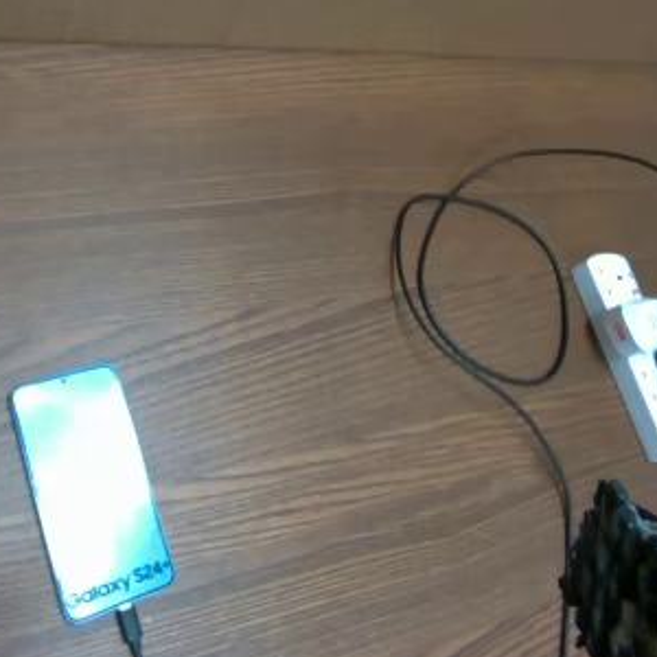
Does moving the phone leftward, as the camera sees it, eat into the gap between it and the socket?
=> no
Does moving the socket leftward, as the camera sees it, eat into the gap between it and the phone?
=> yes
